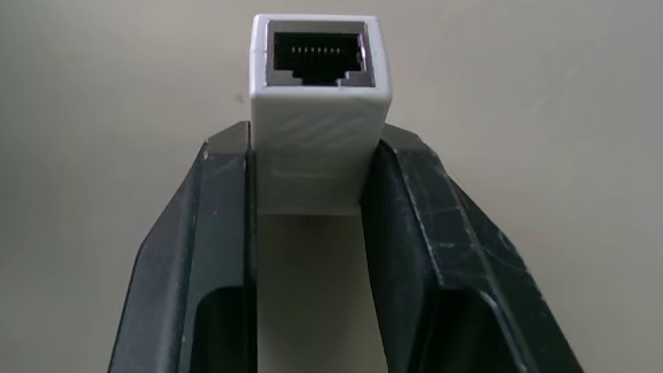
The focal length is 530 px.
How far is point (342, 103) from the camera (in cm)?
7.6
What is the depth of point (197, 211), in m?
0.068
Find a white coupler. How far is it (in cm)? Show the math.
Location: (320, 103)
Endpoints: (251, 115), (387, 115)
Apparent size = 387 - 251 = 136 px
True size ≈ 2.0 cm
Depth = focal length * true size / apparent size = 530 * 2.0 / 136 = 7.8 cm
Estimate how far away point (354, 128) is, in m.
0.079
